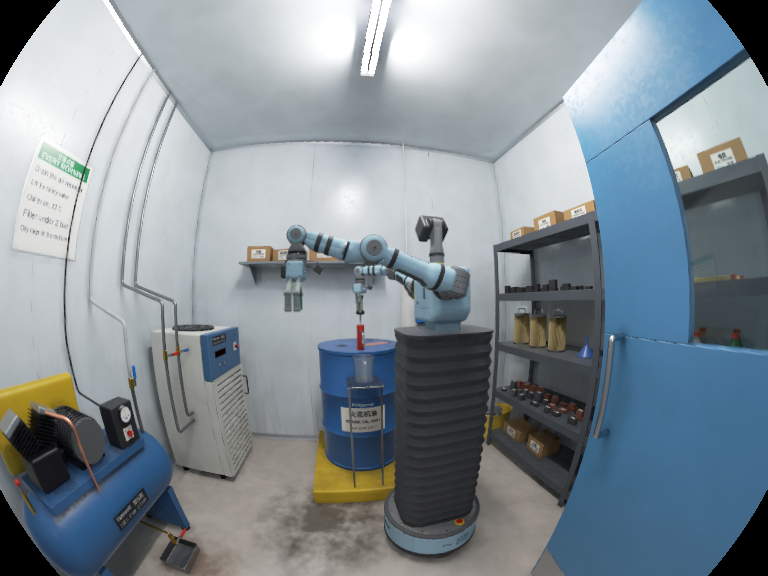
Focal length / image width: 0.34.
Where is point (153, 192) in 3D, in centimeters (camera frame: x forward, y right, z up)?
(128.2, -167.3, 69.3)

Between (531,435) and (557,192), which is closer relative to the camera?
(531,435)

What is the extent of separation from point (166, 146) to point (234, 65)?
81.3 cm

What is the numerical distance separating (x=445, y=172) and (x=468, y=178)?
0.267 m

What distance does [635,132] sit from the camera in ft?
1.207

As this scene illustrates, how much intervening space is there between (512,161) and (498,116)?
23.17 inches

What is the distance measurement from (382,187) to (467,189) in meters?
0.898

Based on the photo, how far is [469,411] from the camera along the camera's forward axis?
35.83 inches

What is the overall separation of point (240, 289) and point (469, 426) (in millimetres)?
2066

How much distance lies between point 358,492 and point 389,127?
9.381ft

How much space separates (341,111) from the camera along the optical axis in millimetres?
1815

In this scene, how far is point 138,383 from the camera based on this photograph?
1.111m

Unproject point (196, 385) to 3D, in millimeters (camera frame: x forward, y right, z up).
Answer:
(1281, -1192, -620)

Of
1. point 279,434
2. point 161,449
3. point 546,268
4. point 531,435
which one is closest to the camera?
point 161,449

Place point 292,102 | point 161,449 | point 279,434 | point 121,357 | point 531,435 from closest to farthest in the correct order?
point 161,449
point 121,357
point 531,435
point 292,102
point 279,434

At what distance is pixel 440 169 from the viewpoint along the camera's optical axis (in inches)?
96.38

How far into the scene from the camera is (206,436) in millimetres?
1265

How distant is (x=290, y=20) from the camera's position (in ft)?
2.776

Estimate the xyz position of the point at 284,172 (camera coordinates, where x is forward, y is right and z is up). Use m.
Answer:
(2.183, -0.941, 1.092)

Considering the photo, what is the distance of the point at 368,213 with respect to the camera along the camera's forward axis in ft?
7.550

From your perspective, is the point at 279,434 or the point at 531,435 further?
the point at 279,434

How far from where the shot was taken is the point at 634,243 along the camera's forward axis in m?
0.462

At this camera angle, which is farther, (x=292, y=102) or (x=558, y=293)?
(x=292, y=102)
